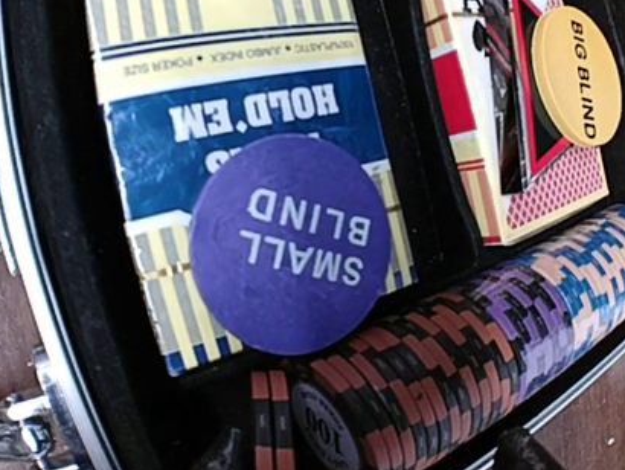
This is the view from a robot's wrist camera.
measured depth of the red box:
141 mm
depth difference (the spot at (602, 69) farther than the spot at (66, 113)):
59 mm
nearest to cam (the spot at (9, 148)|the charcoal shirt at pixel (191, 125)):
not in view
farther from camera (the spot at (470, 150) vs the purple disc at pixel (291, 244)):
the spot at (470, 150)
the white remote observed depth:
no white remote visible
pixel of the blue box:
(230, 77)
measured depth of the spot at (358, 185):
116 mm
